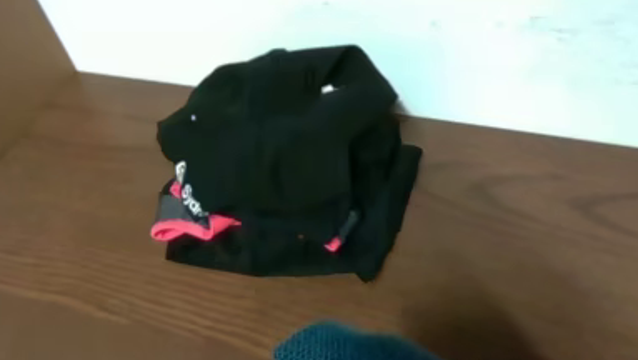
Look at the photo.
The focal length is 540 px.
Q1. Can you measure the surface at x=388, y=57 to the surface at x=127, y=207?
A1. about 35 cm

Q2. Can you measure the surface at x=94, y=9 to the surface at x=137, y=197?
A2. about 27 cm

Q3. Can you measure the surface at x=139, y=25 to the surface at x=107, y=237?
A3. about 29 cm

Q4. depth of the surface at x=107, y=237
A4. about 62 cm

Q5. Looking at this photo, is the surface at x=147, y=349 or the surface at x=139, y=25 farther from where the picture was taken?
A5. the surface at x=139, y=25

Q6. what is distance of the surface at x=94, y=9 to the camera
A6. about 74 cm

